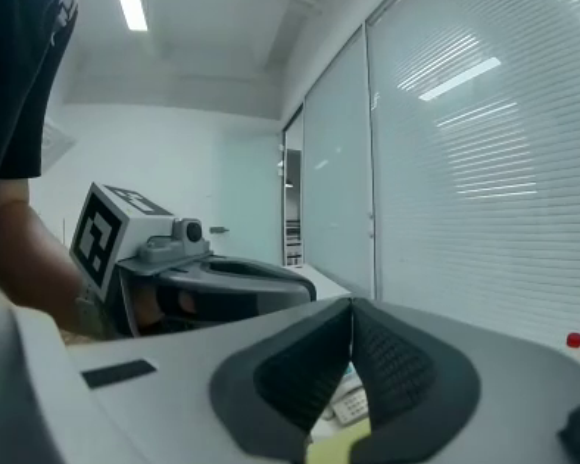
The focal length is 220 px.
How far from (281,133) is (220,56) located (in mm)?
1477

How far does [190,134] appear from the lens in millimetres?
2670

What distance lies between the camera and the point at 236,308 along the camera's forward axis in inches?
5.75

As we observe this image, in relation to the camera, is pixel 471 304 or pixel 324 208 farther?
pixel 324 208

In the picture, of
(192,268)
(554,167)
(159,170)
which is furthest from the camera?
(159,170)

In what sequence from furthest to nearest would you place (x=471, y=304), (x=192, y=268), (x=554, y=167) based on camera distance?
(x=471, y=304) > (x=554, y=167) > (x=192, y=268)

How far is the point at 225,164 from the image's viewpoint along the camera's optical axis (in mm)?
2808

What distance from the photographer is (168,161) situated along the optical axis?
8.607ft

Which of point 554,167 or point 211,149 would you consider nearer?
point 554,167

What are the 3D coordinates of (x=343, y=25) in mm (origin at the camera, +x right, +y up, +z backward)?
(309, 1509, -1181)

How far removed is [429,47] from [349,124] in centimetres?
66.0

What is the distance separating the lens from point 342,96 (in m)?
1.28

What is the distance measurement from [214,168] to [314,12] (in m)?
2.15

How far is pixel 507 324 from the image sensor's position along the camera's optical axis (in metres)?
0.45

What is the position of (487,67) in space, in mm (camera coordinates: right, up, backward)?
(590, 502, -385)

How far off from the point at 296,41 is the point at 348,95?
198.2 cm

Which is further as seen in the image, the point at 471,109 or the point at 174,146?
the point at 174,146

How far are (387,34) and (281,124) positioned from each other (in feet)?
7.28

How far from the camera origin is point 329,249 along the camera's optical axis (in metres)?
1.56

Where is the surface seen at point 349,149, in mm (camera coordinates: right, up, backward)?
(344, 491, -1228)

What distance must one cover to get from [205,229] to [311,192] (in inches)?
61.92

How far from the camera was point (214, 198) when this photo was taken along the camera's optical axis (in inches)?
110.25

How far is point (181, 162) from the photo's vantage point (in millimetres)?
2668
